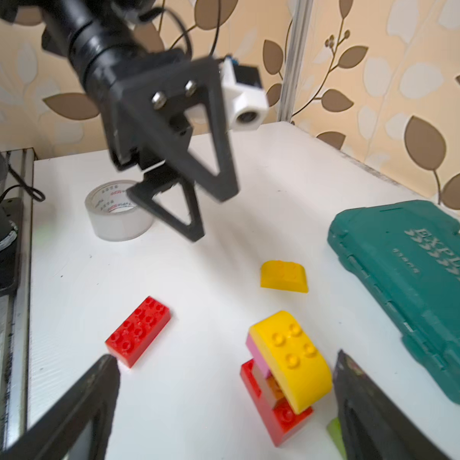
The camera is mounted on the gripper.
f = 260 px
**Question:** Is the yellow brick seen at (295, 361) on the left or right of the gripper as seen in the photo?
**Answer:** right

**Question:** Along the gripper's pointing direction, would the yellow brick seen at (295, 361) lie beyond a 0.03m advance? (yes/no)
**Answer:** yes

